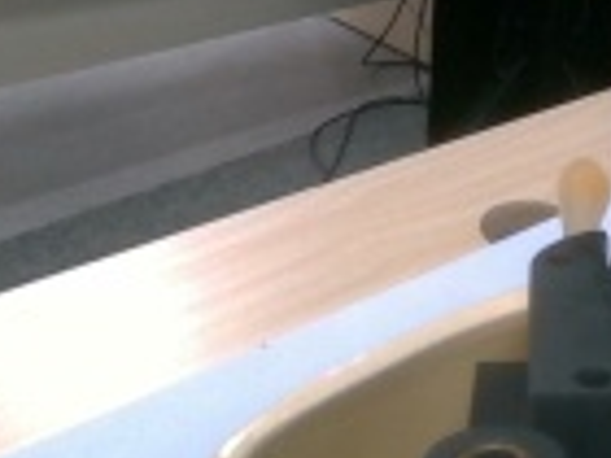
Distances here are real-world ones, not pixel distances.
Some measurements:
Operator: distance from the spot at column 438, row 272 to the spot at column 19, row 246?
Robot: 1.30 m.
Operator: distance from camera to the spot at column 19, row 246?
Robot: 1.56 m.
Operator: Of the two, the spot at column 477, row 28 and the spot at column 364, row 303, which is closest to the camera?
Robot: The spot at column 364, row 303.
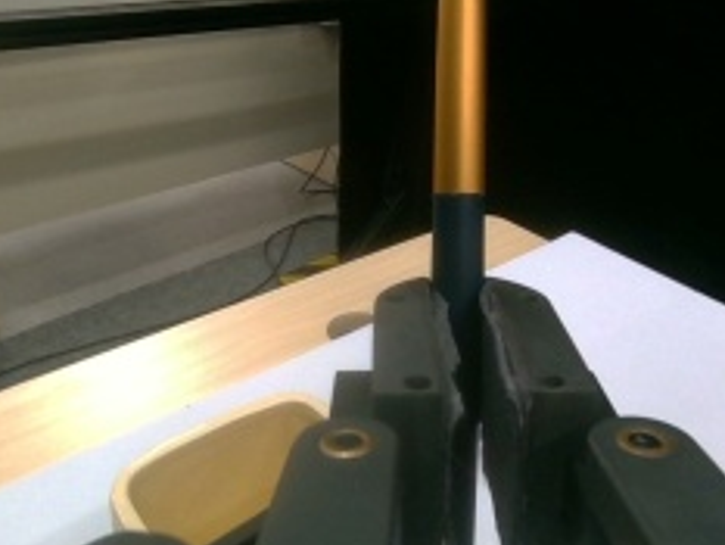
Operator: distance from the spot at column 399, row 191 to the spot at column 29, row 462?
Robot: 1.23 m.
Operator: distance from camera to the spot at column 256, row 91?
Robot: 1.64 m.
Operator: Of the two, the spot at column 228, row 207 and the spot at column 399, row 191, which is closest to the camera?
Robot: The spot at column 399, row 191.
